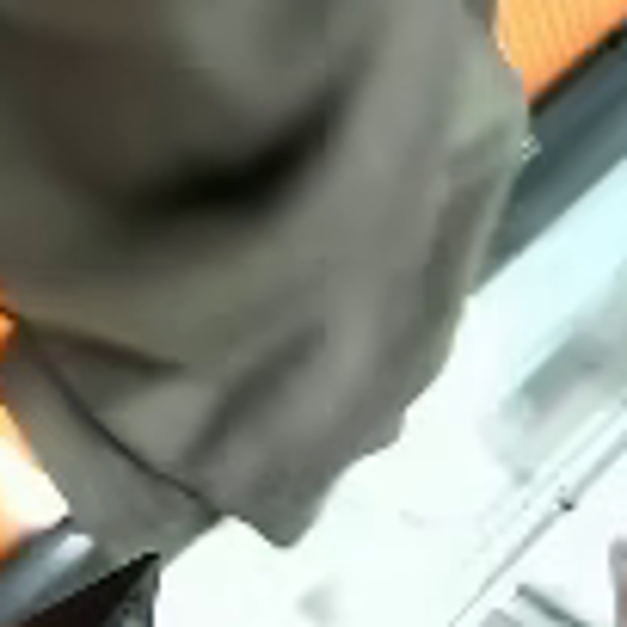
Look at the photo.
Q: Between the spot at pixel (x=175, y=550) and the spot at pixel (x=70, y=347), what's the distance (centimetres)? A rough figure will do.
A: ~7 centimeters
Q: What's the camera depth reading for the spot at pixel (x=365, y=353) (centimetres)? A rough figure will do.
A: ~39 centimeters
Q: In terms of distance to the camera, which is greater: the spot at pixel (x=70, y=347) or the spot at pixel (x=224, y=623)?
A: the spot at pixel (x=224, y=623)
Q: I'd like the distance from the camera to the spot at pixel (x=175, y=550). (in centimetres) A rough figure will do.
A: ~39 centimeters
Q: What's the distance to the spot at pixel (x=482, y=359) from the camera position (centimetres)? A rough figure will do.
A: ~44 centimeters
